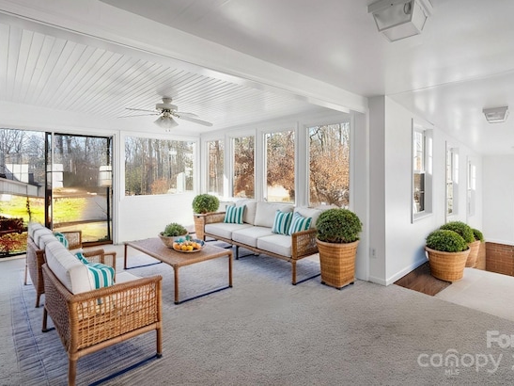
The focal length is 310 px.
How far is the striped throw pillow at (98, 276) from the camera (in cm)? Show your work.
Edges: (89, 273), (115, 273)
Real size ≈ 18.7 cm
Size in pixels = 115 - 89 = 26 px
Distance = focal length * real size / size in pixels = 310 * 18.7 / 26 = 223.0 cm
